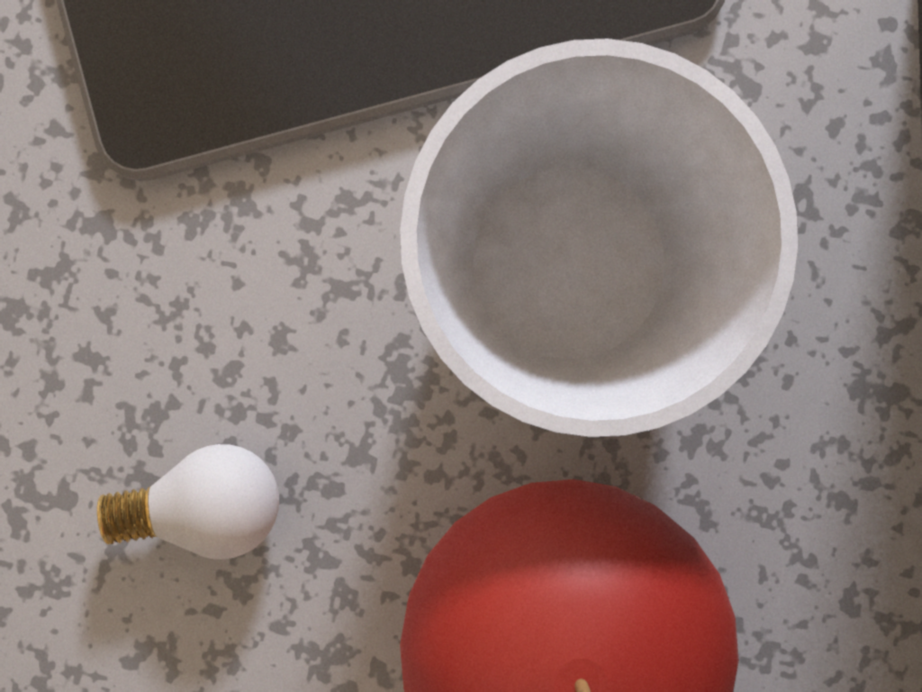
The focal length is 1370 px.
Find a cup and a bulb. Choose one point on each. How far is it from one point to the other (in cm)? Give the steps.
Cup: at (599, 237), depth ~ 32.4 cm
Bulb: at (199, 505), depth ~ 30.2 cm
Difference in the image plane ~ 10.9 cm
Depth difference = 32.4 - 30.2 = 2.2 cm
Straight-line distance = sqrt(difference in the image plane**2 + depth difference**2) = sqrt(10.9**2 + 2.2**2) = 11.1 cm
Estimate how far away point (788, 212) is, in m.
0.252
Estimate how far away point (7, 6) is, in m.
0.328
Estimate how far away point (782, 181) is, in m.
0.253
